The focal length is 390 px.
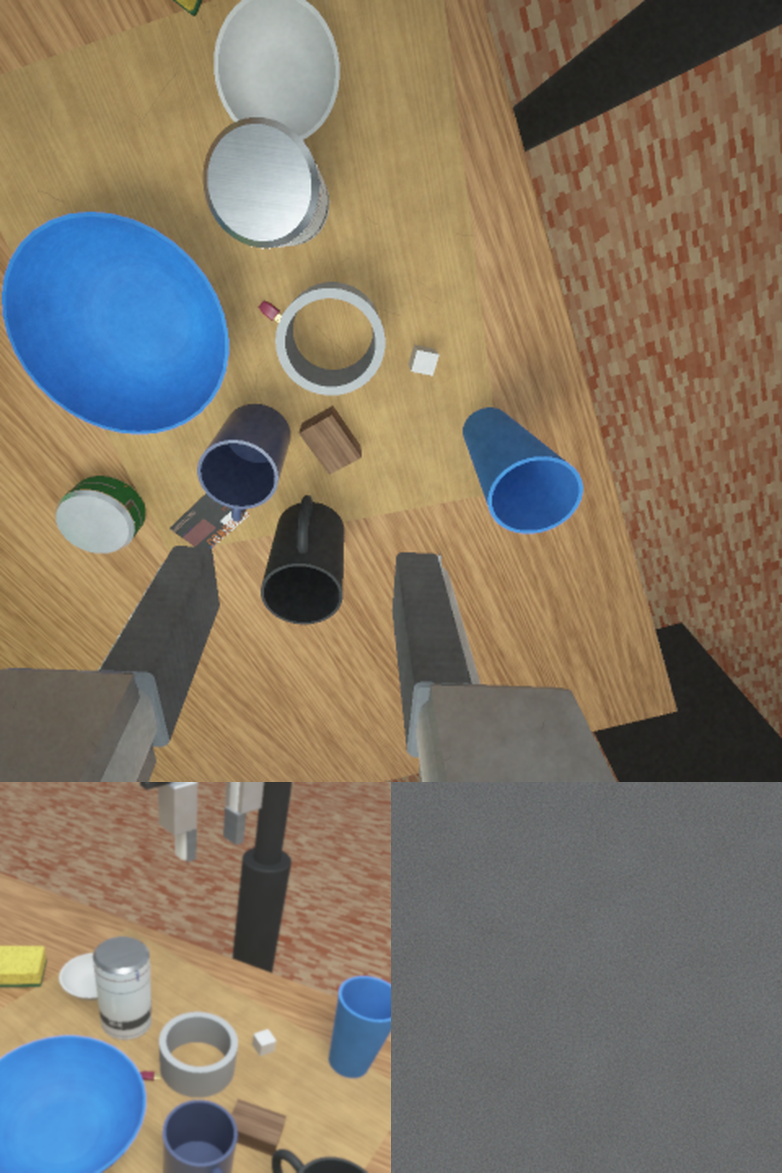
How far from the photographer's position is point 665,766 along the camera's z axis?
4.590 ft

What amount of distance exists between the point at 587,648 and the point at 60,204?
78.3 cm

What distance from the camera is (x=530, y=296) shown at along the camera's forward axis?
1.224 ft

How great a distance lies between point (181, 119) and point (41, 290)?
183 mm

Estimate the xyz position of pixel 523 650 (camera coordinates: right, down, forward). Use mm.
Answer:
(173, 350, 552)

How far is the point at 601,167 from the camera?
1.082m

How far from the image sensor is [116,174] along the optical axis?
29.6 centimetres

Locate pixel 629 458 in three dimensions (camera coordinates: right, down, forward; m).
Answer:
(0.788, 0.228, 1.430)

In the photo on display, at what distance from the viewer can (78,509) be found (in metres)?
0.368

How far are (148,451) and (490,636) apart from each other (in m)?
0.491

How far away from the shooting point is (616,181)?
110.0 centimetres

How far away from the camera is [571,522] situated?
0.475 m

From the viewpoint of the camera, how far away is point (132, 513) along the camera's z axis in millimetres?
385

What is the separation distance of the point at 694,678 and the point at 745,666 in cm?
53.2

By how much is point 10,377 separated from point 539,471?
0.521m

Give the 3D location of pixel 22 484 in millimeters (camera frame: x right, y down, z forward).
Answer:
(-420, 106, 389)

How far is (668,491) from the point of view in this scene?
1496 millimetres
